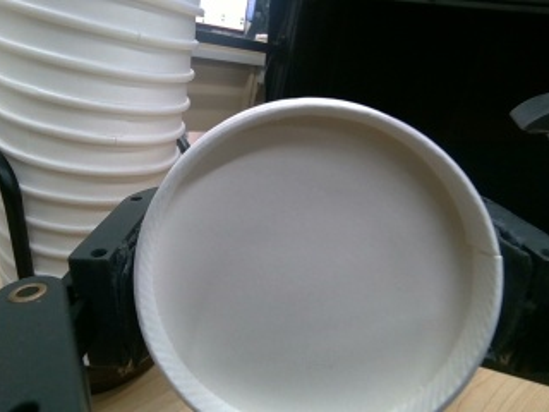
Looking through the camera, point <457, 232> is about 8.2 cm away.
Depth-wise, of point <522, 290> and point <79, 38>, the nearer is point <522, 290>.
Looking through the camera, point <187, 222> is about 7.9 cm away.
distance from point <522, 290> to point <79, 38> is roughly 15.3 cm
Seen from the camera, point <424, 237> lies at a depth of 8.3 cm.
